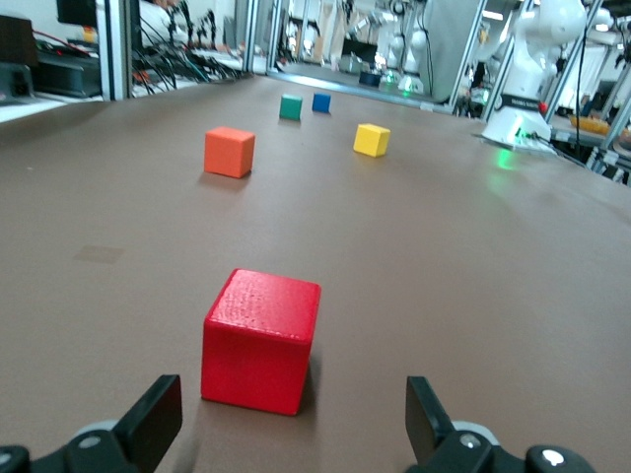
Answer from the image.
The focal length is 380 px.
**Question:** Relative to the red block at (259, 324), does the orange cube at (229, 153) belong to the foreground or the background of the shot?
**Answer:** the background

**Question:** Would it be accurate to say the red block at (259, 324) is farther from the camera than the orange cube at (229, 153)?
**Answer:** no

